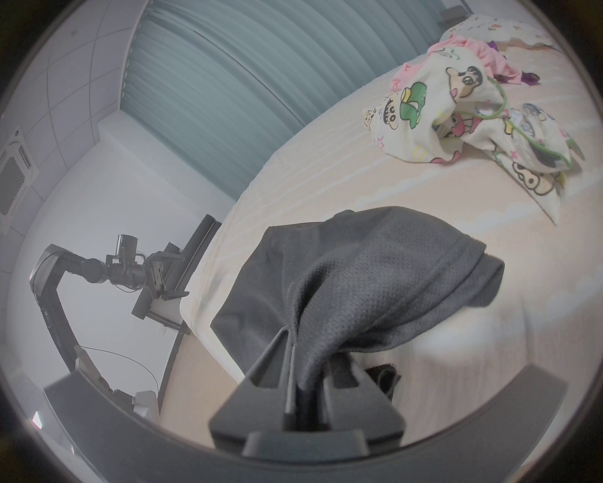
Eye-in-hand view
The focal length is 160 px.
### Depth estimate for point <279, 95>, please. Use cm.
114 centimetres

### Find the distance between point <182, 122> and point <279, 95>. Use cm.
131 centimetres

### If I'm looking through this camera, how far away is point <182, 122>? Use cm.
144 centimetres

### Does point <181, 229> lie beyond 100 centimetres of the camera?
yes

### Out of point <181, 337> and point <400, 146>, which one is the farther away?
point <181, 337>

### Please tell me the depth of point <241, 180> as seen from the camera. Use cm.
210 centimetres

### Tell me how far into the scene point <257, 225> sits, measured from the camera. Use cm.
43 centimetres

